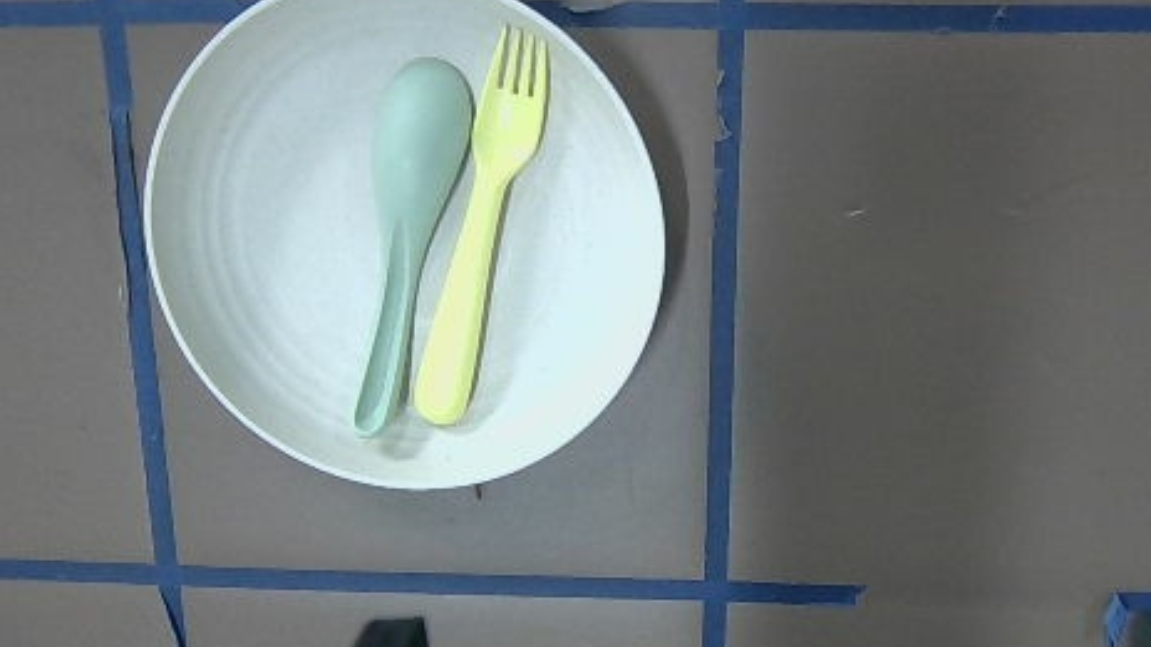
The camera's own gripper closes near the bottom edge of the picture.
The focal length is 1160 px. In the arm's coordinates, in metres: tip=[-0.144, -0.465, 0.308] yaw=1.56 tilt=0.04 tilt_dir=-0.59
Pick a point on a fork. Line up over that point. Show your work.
Fork: pixel (509, 120)
Going straight down, the gripper lands at: (753, 275)
Gap right in the picture: about -0.094 m
Gap up in the picture: about 0.063 m
Picture right, in the arm's axes = (cos(yaw), sin(yaw)) = (cos(1.56), sin(1.56)) = (0.011, 1.000)
Picture up, in the arm's axes = (-sin(yaw), cos(yaw)) = (-1.000, 0.011)
Move = gap right * picture right + gap up * picture up = -0.094 * (0.011, 1.000) + 0.063 * (-1.000, 0.011) = (-0.064, -0.093) m
New position = tip + move = (-0.144, -0.465) + (-0.064, -0.093) = (-0.208, -0.558) m
Distance to move = sqrt((-0.064)^2 + (-0.093)^2) = 0.113 m
Lined up to begin with (within 0.02 m)? 0.113 >= 0.02, so no
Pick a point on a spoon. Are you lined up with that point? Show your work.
Spoon: pixel (427, 107)
Going straight down, the gripper lands at: (753, 275)
Gap right in the picture: about -0.124 m
Gap up in the picture: about 0.069 m
Picture right, in the arm's axes = (cos(yaw), sin(yaw)) = (cos(1.56), sin(1.56)) = (0.011, 1.000)
Picture up, in the arm's axes = (-sin(yaw), cos(yaw)) = (-1.000, 0.011)
Move = gap right * picture right + gap up * picture up = -0.124 * (0.011, 1.000) + 0.069 * (-1.000, 0.011) = (-0.070, -0.123) m
New position = tip + move = (-0.144, -0.465) + (-0.070, -0.123) = (-0.214, -0.588) m
Distance to move = sqrt((-0.070)^2 + (-0.123)^2) = 0.142 m
Lined up (within 0.02 m)? 0.142 >= 0.02, so no
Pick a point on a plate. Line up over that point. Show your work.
Plate: pixel (261, 229)
Going straight down, the gripper lands at: (753, 275)
Gap right in the picture: about -0.197 m
Gap up in the picture: about 0.022 m
Picture right, in the arm's axes = (cos(yaw), sin(yaw)) = (cos(1.56), sin(1.56)) = (0.011, 1.000)
Picture up, in the arm's axes = (-sin(yaw), cos(yaw)) = (-1.000, 0.011)
Move = gap right * picture right + gap up * picture up = -0.197 * (0.011, 1.000) + 0.022 * (-1.000, 0.011) = (-0.024, -0.197) m
New position = tip + move = (-0.144, -0.465) + (-0.024, -0.197) = (-0.168, -0.662) m
Distance to move = sqrt((-0.024)^2 + (-0.197)^2) = 0.198 m
Lined up to begin with (within 0.02 m)? 0.198 >= 0.02, so no
